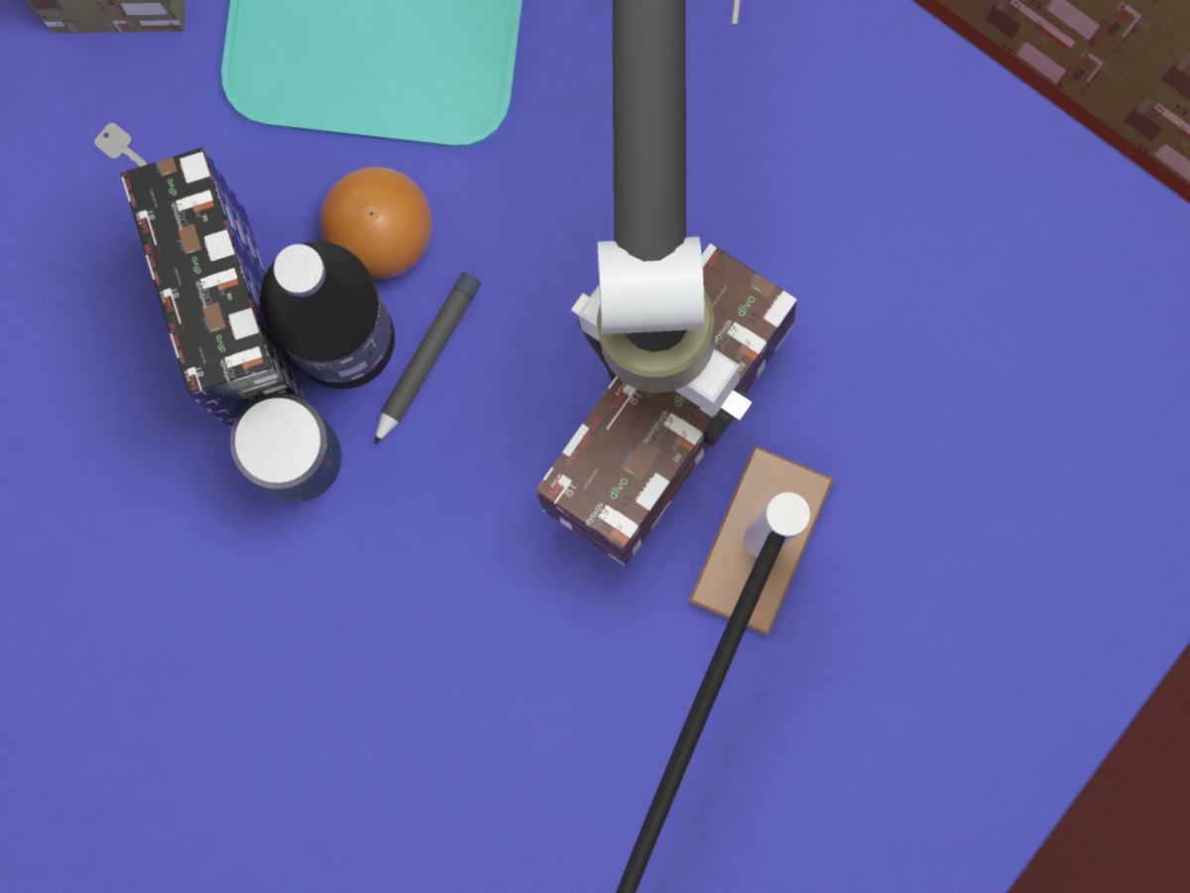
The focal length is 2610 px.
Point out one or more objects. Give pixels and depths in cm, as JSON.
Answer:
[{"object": "key", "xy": [117, 144], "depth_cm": 192.2}, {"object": "marker", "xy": [426, 353], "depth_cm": 189.4}]

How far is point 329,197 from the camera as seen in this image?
1864 millimetres

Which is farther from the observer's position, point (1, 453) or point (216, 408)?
point (1, 453)

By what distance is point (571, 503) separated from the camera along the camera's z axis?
1.748 m

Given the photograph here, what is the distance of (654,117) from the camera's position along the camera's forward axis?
58.32 inches

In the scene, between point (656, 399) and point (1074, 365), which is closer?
point (656, 399)

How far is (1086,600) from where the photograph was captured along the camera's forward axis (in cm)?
189.4

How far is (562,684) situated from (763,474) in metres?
0.209

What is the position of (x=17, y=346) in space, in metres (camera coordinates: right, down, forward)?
(-0.423, -0.073, 1.910)

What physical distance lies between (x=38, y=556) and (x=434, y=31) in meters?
0.482

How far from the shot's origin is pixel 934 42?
193.6 centimetres

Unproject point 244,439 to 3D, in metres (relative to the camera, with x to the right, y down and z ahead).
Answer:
(-0.239, -0.005, 1.781)

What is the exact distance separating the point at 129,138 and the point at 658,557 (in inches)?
19.55

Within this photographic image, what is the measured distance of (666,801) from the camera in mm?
1657

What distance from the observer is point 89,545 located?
1.895m

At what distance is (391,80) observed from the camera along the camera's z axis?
192.8 centimetres

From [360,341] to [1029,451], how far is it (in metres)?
0.506
